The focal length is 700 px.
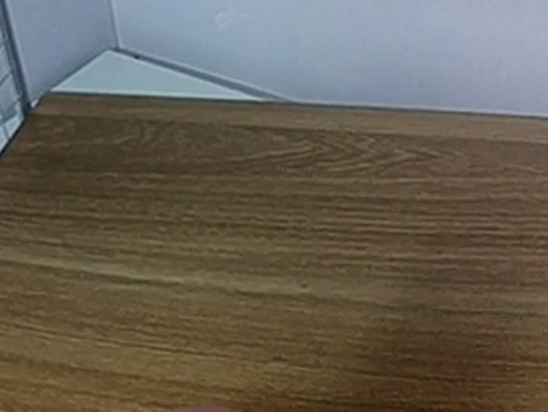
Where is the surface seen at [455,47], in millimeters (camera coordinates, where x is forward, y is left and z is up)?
(596, -163, 137)

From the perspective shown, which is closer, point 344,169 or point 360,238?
point 360,238

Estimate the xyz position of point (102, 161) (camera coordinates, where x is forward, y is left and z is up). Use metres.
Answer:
(0.235, 0.059, 0.015)

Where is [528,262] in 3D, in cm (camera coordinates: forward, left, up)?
(19.1, -7.3, -1.7)

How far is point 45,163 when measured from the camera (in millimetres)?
235

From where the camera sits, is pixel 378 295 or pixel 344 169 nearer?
pixel 378 295

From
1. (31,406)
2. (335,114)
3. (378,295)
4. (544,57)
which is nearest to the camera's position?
(31,406)

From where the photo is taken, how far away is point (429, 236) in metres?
0.202

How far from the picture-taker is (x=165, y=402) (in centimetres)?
16.4

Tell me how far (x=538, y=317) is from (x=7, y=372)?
0.459 ft

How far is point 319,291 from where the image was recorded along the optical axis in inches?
7.41

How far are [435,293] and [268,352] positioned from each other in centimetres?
4.8

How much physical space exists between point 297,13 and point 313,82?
7.8cm

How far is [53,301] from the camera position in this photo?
189mm

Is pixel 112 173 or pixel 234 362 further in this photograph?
pixel 112 173

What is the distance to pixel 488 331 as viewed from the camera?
0.575 ft

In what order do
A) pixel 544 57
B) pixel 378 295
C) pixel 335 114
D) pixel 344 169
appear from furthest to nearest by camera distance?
pixel 544 57, pixel 335 114, pixel 344 169, pixel 378 295

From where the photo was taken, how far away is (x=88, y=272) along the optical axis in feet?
0.644

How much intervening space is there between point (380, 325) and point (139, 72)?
63.8 cm

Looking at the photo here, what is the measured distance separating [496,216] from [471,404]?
0.219 feet

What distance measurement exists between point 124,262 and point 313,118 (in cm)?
8.8

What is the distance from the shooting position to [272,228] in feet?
0.681

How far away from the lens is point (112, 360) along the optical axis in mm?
174
